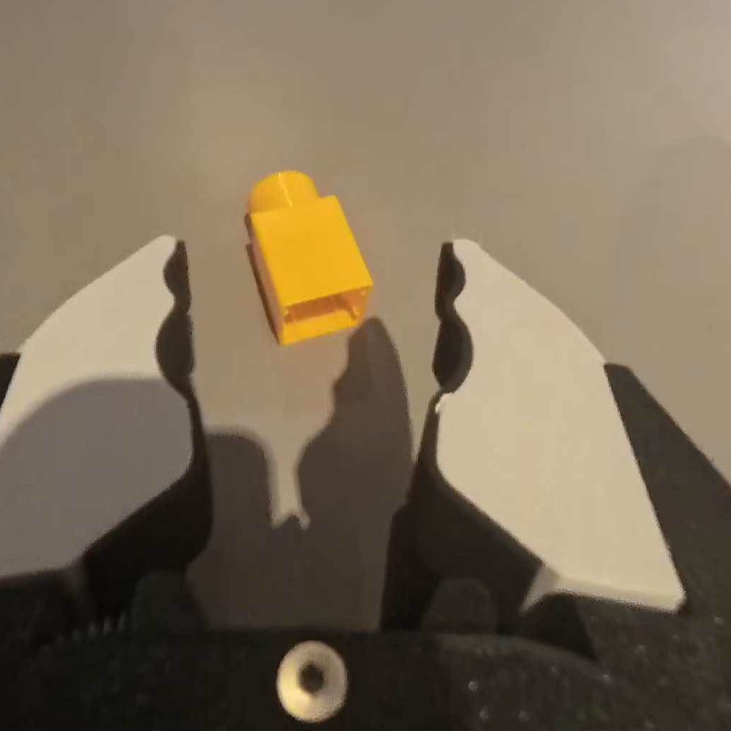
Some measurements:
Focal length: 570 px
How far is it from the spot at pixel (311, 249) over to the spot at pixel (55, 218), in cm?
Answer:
10.9 centimetres
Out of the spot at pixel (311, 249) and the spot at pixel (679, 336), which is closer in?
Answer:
the spot at pixel (311, 249)
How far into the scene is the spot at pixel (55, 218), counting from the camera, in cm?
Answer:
21.1 centimetres
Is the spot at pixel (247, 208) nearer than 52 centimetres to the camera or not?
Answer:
yes
